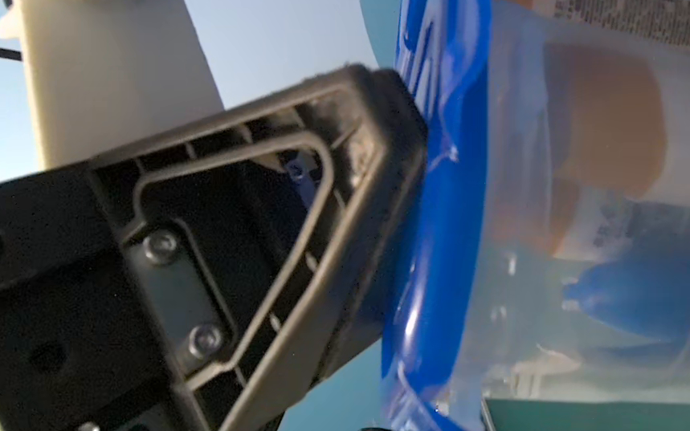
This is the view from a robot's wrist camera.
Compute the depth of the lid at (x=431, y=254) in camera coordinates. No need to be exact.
Its depth is about 8 cm.

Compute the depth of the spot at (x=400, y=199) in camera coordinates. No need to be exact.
Its depth is about 9 cm.

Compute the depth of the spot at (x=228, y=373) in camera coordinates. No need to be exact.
Its depth is about 12 cm.

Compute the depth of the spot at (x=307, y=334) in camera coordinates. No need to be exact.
Its depth is about 11 cm.

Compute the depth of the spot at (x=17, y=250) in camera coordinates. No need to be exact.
Its depth is about 12 cm.

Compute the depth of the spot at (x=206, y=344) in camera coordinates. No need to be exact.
Its depth is about 12 cm.

